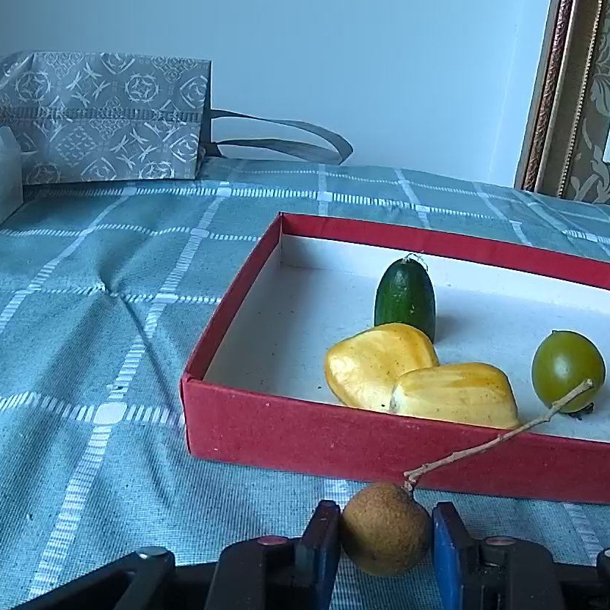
**Question:** On the screen, to get to the grey paper bag seen at (98, 116), which vertical direction does the brown longan need to take?
**Answer:** up

**Question:** If the robot picked up the grey paper bag seen at (98, 116), which horizontal direction would it need to carry it to reach the brown longan?
**Answer:** right

**Question:** The brown longan is the goal; which way does the grey paper bag seen at (98, 116) move relative to the camera: farther or closer?
**Answer:** closer

**Question:** Given a maximum jaw aperture of 0.49 inches, is the brown longan narrow enough to be grasped between the jaws? Answer yes or no.
**Answer:** no

